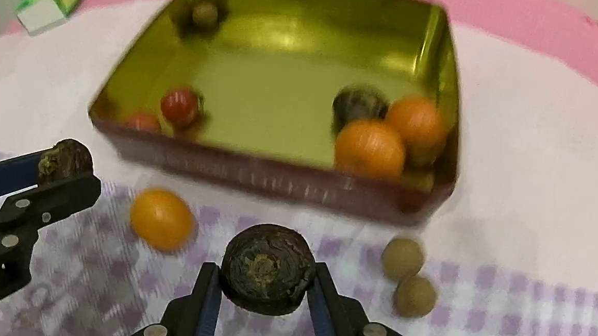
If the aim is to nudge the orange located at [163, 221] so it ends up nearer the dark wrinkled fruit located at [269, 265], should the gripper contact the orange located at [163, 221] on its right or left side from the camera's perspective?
Left.
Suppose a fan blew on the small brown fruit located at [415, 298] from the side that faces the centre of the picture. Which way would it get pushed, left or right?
Right.
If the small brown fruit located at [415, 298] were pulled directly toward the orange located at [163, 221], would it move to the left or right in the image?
Left.
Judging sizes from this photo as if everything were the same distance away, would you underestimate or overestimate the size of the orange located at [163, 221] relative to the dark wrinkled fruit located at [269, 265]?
Underestimate.
